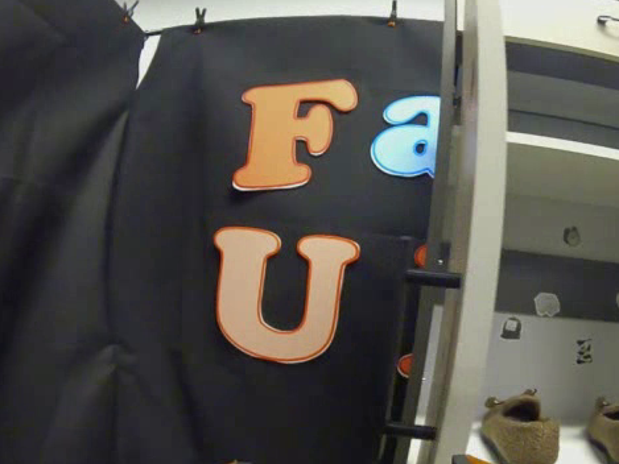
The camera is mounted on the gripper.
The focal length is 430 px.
> I want to know how far the surface at (360,87) is from the surface at (580,364).
[a] 1811 mm
[b] 602 mm
[c] 869 mm
[d] 1255 mm
[c]
> distance from camera to the surface at (73,397)?
[a] 1599 mm
[b] 806 mm
[c] 407 mm
[d] 3171 mm
[b]
> For this image, determine the depth of the surface at (580,364).
[a] 1233 mm
[b] 667 mm
[b]
> How far apart, point to point, are the surface at (284,17) and the surface at (543,434)?
[a] 3448 mm
[b] 2094 mm
[c] 773 mm
[d] 1272 mm
[d]
> Please report the distance between the lens and the surface at (360,87).
[a] 557 mm
[b] 988 mm
[b]
> Estimate how far from the lens the surface at (284,17) is.
[a] 2214 mm
[b] 1101 mm
[c] 4452 mm
[d] 8952 mm
[b]
> How far back from the surface at (543,434) is the surface at (116,195) along the optical axis?
[a] 645 mm
[b] 1157 mm
[a]
